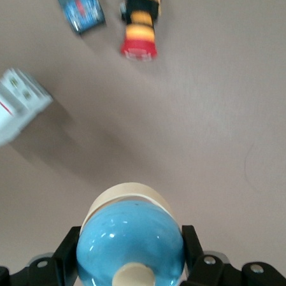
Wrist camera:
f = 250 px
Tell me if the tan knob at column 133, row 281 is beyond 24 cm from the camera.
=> nope
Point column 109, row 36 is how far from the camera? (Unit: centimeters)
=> It's 26.7 cm away.
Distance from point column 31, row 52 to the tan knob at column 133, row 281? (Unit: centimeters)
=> The distance is about 25.6 cm.
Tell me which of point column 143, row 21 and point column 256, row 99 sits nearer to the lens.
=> That's point column 143, row 21.
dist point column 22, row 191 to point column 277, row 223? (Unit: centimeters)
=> Around 32.6 cm.
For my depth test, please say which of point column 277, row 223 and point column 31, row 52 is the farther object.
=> Point column 277, row 223 is farther.
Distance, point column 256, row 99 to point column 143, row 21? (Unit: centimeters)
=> Approximately 15.2 cm.
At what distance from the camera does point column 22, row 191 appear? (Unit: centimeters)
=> It's about 30.6 cm away.
